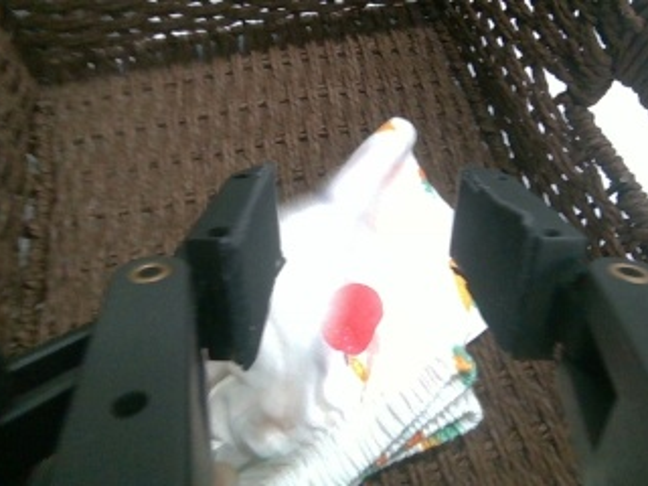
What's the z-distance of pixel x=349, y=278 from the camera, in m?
0.194
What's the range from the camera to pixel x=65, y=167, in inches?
9.1
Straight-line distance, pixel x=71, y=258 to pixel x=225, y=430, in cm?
11.5
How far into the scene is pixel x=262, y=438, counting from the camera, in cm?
16.2
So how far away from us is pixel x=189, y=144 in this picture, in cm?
23.9
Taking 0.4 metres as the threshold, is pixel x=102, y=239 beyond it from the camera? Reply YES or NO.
NO
